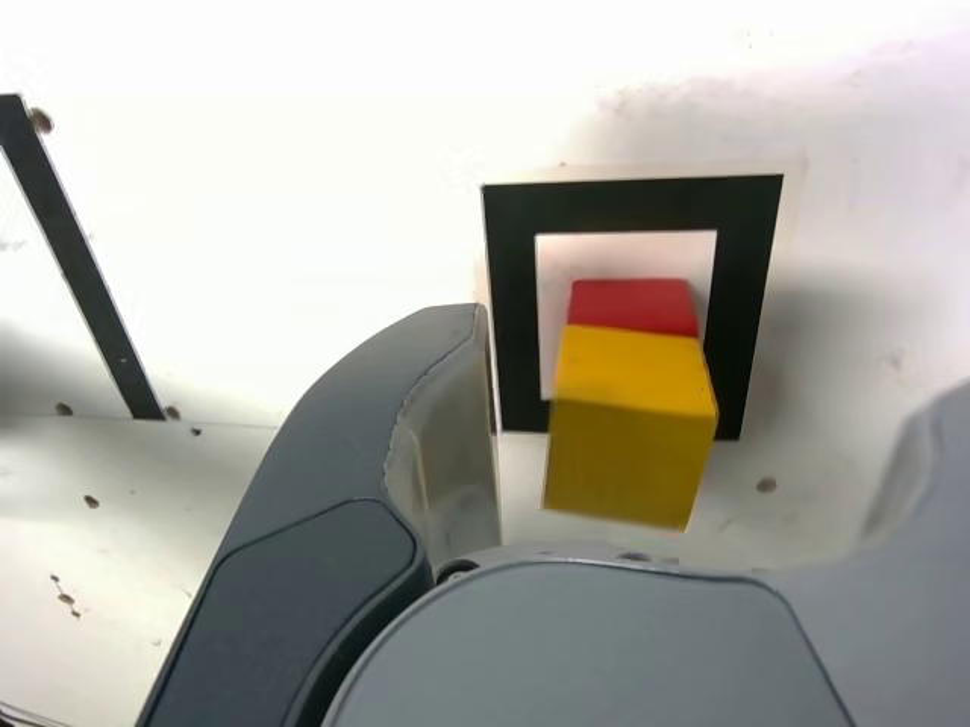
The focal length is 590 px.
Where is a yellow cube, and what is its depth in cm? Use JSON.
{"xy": [634, 409], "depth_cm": 14.8}
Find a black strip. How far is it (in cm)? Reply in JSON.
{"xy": [32, 167], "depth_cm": 23.4}
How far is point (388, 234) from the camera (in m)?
0.220
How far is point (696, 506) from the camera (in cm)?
25.9
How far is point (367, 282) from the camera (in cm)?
23.2
